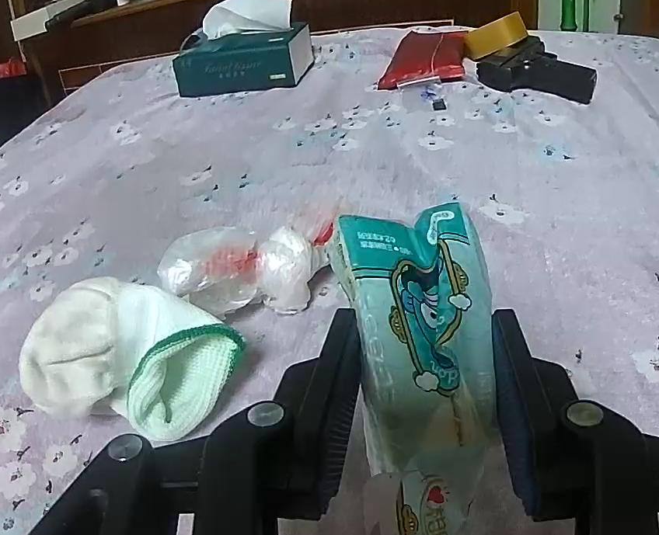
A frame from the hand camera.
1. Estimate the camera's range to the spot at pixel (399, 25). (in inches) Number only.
29.2
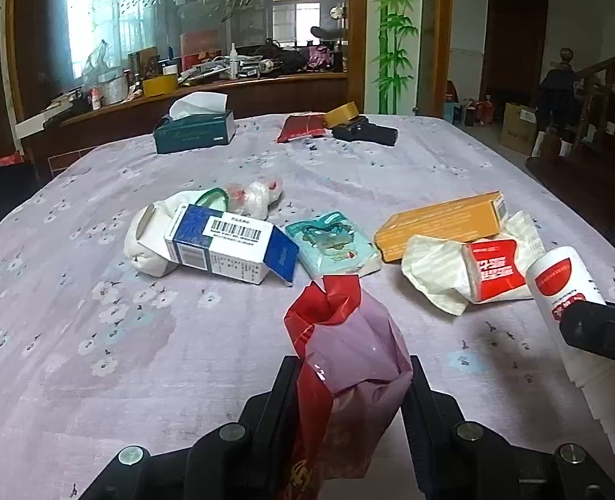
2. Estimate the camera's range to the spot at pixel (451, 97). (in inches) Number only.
146.7
